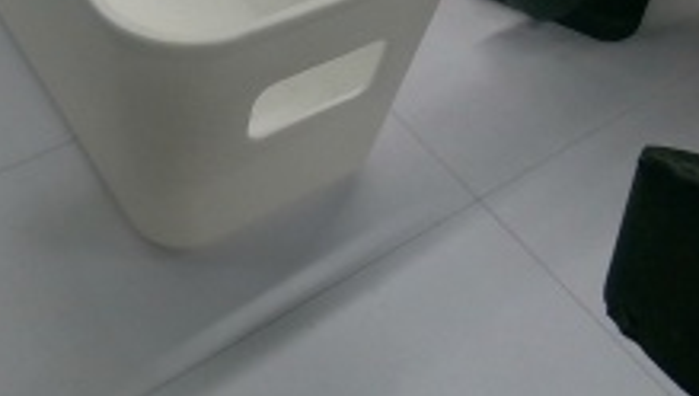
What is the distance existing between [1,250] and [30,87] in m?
0.069

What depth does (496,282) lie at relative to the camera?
9.08 inches

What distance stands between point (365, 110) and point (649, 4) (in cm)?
18.7

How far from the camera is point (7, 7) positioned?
9.03 inches

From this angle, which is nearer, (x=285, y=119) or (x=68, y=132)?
(x=285, y=119)

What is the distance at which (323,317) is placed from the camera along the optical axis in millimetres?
211

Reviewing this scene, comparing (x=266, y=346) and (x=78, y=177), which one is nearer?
(x=266, y=346)

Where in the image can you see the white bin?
(193,23)

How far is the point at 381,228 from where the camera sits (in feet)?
0.767

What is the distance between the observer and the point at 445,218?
0.241 meters

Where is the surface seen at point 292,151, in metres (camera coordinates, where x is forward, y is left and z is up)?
(0.194, 0.017, 0.013)

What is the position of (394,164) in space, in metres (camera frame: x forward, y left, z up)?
(0.251, -0.014, 0.012)

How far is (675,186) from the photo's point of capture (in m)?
0.089

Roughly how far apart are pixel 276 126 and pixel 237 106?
2.1 centimetres

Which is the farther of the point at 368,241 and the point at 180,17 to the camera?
the point at 180,17

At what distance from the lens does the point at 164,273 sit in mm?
208

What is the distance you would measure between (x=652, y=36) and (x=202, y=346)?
0.767 feet

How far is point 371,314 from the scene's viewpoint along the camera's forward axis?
0.704ft
